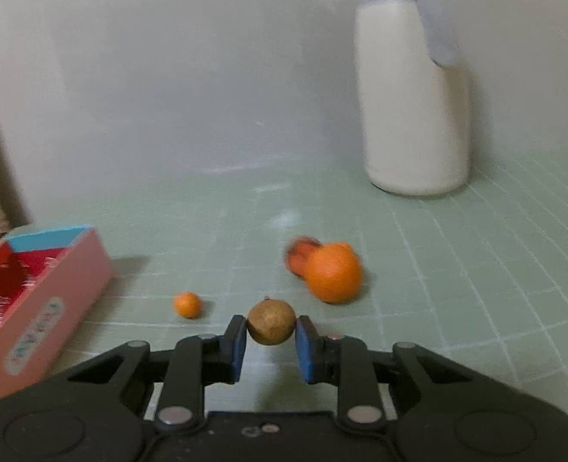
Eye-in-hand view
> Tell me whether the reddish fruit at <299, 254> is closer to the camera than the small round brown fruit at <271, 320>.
nope
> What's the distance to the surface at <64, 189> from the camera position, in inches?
around 20.9 in
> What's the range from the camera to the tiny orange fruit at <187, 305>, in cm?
around 21.4 cm
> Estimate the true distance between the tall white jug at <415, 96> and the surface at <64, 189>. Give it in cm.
around 62.6 cm
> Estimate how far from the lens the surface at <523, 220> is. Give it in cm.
around 25.7 cm
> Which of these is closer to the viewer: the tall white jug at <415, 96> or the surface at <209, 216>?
the tall white jug at <415, 96>
